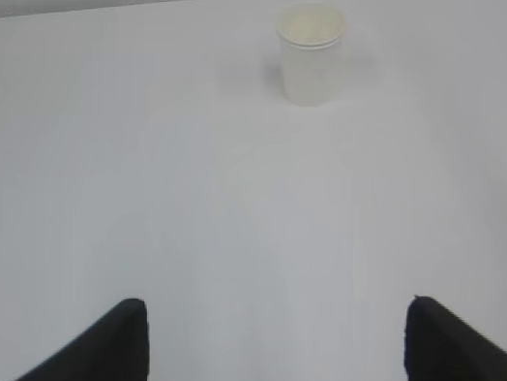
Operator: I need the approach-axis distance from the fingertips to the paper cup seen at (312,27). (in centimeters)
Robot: 42 cm
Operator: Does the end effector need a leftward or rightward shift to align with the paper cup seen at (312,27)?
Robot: Right
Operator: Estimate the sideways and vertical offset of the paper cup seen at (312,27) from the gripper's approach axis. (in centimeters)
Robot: Right 4 cm, up 7 cm
